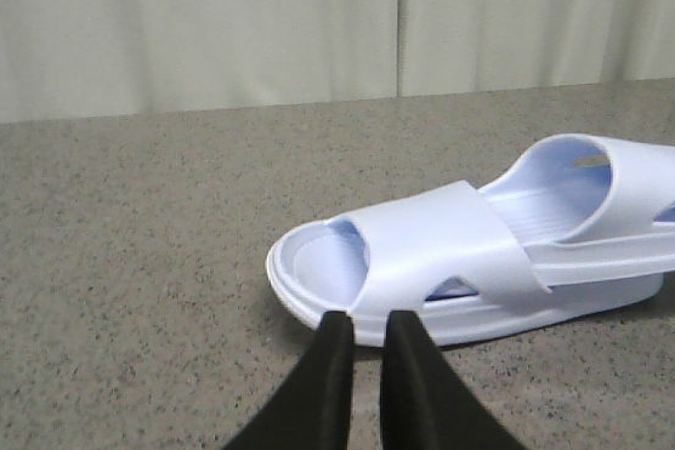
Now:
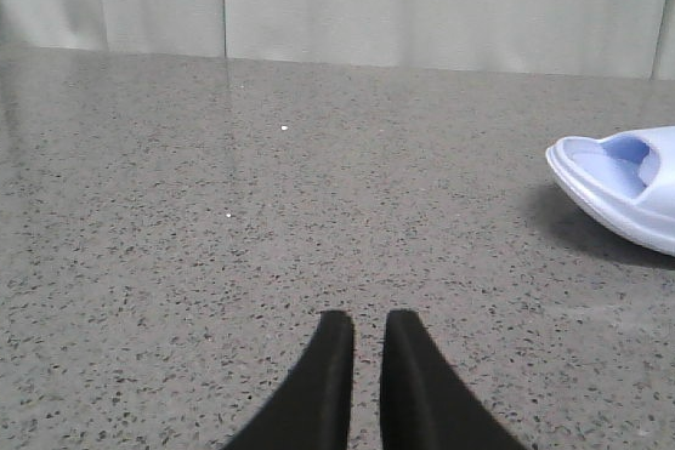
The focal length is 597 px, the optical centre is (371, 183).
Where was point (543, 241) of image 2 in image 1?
[274, 352]
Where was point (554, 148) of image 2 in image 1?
[272, 254]
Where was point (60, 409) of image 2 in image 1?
out of view
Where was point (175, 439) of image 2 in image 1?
out of view
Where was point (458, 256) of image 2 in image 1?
[180, 399]
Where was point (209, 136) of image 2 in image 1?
out of view
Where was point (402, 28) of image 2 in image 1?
[134, 72]
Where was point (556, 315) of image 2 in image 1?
out of view
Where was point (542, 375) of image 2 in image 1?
out of view
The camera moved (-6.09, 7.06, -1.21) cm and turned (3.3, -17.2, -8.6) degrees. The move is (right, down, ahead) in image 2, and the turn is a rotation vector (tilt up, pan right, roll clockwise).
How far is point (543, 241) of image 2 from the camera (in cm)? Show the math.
Same point in image 1: (274, 352)
Lens distortion: small
With the camera's turn undone = (274, 352) rotated by (-3.3, 17.2, 8.6) degrees = (427, 385)
Shift in y = 385 − 241 = 144 px
Pixels from centre = 385 − 183 = 202 px
Depth = (focal length × move down − pixels from centre × move ahead) ÷ shift = (597 × 7.06 − 202 × (-1.21)) ÷ 144 = (4214.82 − (-244.42)) ÷ 144 = 4459.24 ÷ 144 = 31.0 cm
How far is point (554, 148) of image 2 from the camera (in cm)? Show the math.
Same point in image 1: (272, 254)
Lens distortion: small
With the camera's turn undone = (272, 254) rotated by (-3.3, 17.2, 8.6) degrees = (440, 286)
Shift in y = 286 − 148 = 138 px
Pixels from centre = 286 − 183 = 103 px
Depth = (focal length × move down − pixels from centre × move ahead) ÷ shift = (597 × 7.06 − 103 × (-1.21)) ÷ 138 = (4214.82 − (-124.63)) ÷ 138 = 4339.45 ÷ 138 = 31.4 cm
